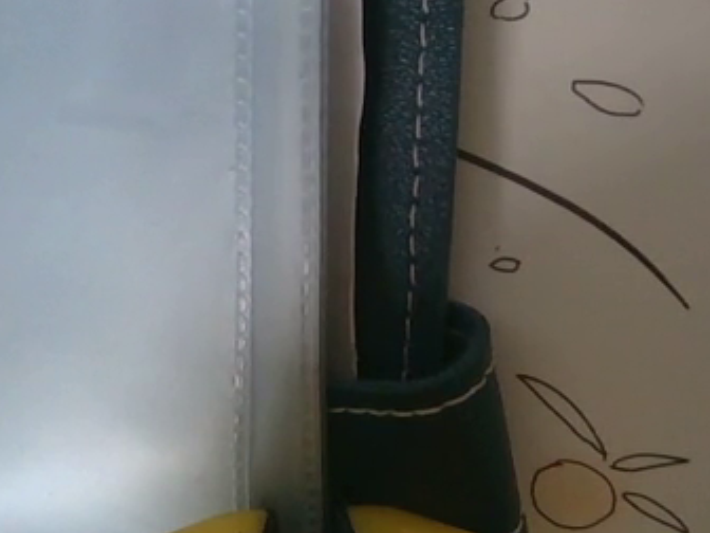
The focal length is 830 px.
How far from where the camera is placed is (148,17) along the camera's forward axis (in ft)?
0.266

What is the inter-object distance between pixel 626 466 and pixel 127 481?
54 millimetres

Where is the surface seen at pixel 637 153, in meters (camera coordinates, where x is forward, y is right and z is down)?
(0.082, 0.028, -0.011)

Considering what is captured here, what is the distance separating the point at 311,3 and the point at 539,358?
0.043m

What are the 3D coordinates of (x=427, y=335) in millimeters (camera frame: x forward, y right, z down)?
(85, 7, 7)

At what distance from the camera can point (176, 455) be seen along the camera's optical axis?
3.55 inches

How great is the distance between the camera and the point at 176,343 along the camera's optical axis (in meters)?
0.087

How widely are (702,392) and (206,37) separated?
0.061m

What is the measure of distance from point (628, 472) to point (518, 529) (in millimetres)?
13

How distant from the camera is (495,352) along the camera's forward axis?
0.295 feet

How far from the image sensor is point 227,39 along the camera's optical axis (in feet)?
0.259

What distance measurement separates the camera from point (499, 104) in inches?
3.36

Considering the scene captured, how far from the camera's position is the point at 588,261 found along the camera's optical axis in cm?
8.6

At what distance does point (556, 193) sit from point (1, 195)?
0.200ft

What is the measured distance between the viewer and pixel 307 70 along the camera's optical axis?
78 mm

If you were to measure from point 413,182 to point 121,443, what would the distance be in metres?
0.044

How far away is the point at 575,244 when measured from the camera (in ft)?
0.281

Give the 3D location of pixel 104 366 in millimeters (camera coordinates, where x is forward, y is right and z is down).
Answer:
(91, -28, 11)
